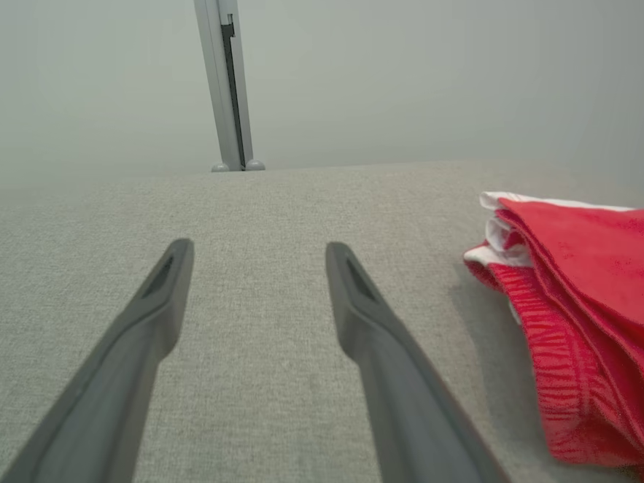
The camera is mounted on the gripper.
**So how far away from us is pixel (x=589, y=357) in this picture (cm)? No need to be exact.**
15 centimetres.

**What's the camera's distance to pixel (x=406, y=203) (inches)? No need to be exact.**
13 inches.

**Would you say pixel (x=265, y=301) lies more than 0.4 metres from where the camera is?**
Nope.

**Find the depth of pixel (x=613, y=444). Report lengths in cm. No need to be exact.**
15 centimetres.

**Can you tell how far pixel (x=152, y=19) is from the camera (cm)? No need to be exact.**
54 centimetres.

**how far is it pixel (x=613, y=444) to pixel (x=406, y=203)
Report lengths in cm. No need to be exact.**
22 centimetres.

